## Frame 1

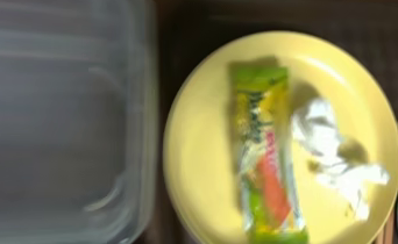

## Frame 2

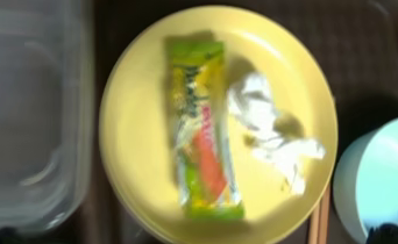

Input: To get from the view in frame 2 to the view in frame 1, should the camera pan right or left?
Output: left
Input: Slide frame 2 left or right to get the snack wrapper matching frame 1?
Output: right
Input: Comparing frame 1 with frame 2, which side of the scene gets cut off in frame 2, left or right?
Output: left
